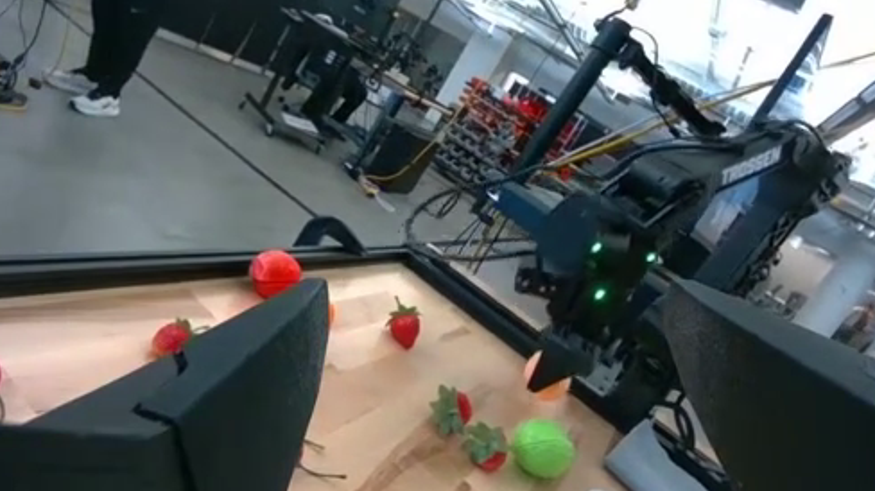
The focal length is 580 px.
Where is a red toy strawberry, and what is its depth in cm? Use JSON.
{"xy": [452, 411], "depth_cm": 49.8}
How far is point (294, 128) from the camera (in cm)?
429.3
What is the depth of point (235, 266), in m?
0.55
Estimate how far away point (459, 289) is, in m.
0.81
